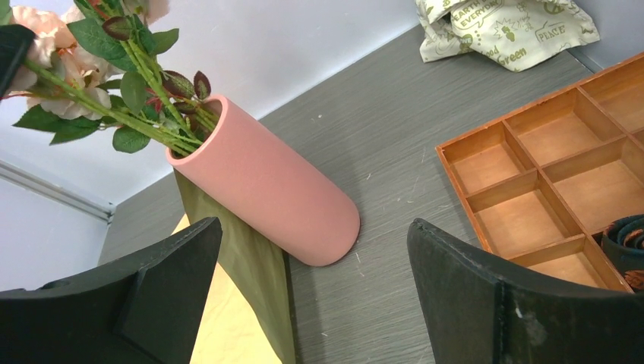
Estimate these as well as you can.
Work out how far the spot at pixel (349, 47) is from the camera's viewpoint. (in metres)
0.715 metres.
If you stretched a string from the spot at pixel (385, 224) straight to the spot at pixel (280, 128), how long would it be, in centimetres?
36.8 centimetres.
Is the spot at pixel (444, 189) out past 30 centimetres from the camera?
Yes.
